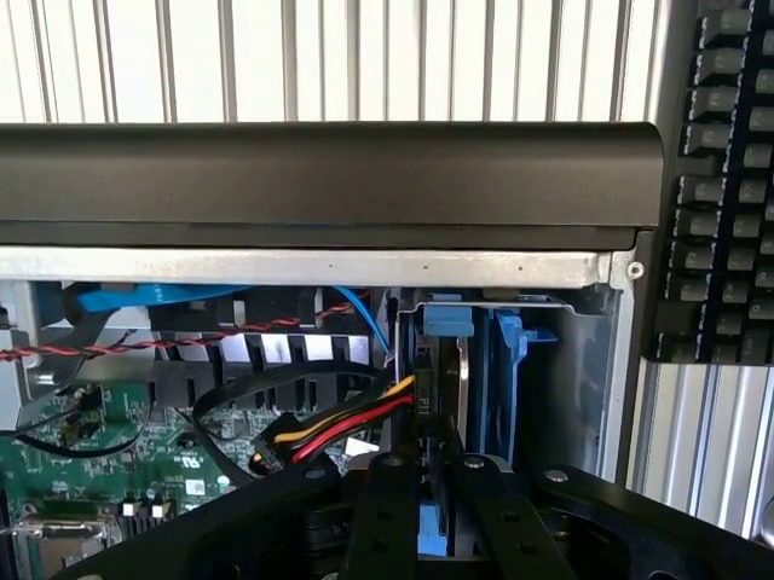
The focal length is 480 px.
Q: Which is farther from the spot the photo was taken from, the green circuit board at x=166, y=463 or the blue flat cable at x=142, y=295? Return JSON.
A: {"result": "green circuit board"}
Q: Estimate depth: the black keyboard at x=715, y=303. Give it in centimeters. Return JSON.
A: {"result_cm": 28.2}
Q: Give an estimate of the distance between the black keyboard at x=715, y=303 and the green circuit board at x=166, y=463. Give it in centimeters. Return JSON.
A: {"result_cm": 37.2}
